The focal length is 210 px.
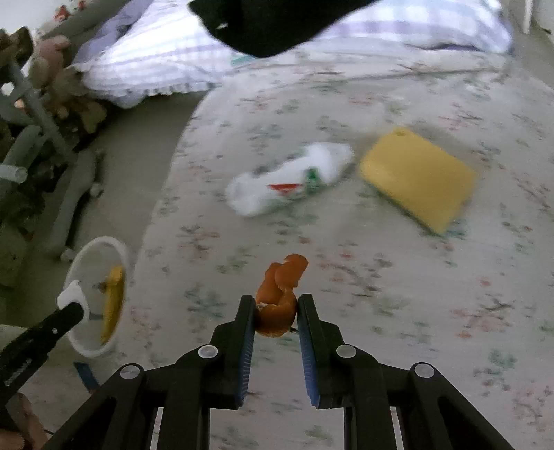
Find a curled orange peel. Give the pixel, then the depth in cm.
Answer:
[279, 298], 10.7 cm

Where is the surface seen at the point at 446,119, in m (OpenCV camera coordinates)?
(0.184, -0.119, 0.160)

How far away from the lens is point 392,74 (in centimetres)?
16.6

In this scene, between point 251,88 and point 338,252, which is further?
point 251,88

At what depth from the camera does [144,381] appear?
54mm

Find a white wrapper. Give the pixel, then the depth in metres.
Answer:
(287, 180), 0.171 metres

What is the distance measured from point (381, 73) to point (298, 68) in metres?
0.101

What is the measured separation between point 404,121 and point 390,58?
2.83 inches

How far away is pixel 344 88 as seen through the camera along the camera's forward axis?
20.7cm

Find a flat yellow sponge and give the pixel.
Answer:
(416, 177)

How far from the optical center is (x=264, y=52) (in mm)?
235

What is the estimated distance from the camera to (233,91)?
0.252 metres

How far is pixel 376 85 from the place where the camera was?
185 mm

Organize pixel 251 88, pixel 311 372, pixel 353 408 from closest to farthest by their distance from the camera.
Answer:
pixel 353 408 < pixel 311 372 < pixel 251 88

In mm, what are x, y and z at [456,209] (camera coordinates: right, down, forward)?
(130, -16, 118)

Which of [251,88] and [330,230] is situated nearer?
[330,230]

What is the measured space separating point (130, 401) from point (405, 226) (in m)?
0.192

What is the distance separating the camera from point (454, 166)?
0.406 ft

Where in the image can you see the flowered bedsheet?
[381, 277]

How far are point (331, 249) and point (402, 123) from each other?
0.150 metres

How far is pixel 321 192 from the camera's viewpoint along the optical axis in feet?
0.606
